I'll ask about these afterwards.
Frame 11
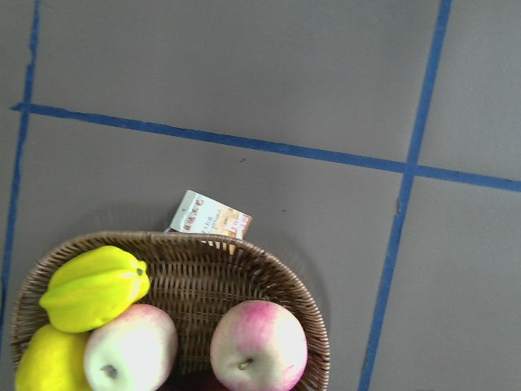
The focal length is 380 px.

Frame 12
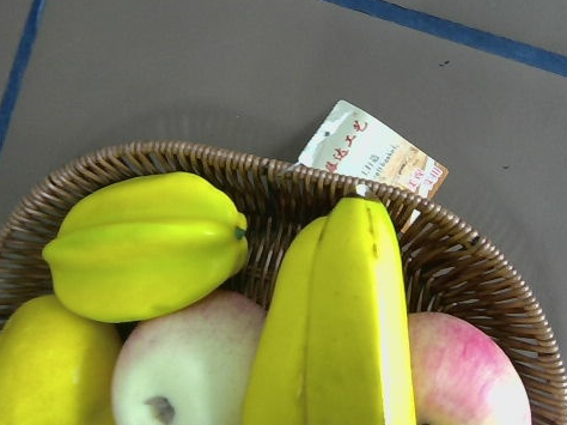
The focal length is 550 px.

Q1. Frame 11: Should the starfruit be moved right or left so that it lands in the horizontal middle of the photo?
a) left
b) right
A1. b)

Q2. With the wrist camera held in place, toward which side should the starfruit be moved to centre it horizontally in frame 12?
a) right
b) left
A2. a)

